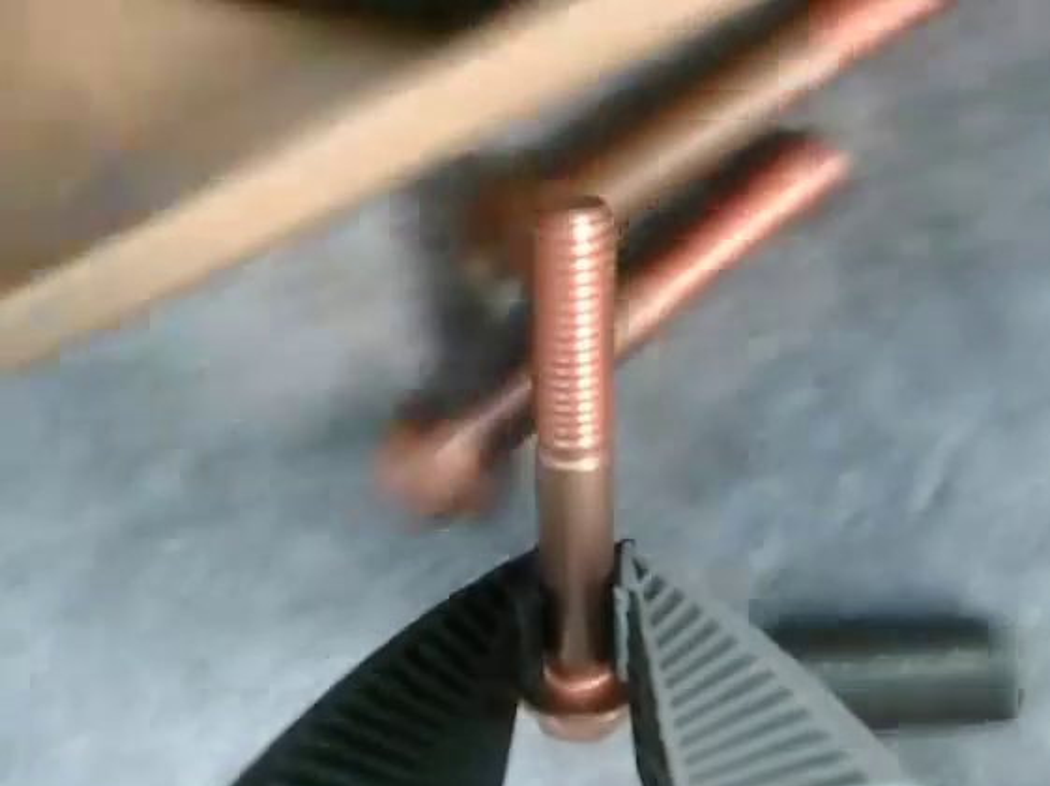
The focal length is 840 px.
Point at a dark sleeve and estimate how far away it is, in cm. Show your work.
Position in the image: (899, 669)
Edge pixels: (895, 613), (900, 727)
Size in pixels = sqrt((900 - 895)^2 + (727 - 613)^2) = 114 px
Physical size: about 1.9 cm
Distance = focal length * physical size / size in pixels = 840 * 1.9 / 114 = 14.0 cm
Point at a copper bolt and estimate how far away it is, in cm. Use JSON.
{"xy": [575, 373], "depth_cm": 10.4}
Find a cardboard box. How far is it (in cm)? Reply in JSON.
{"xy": [283, 189], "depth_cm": 6.8}
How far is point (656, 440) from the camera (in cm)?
13.4
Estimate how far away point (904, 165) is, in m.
0.116
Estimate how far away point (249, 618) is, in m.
0.149
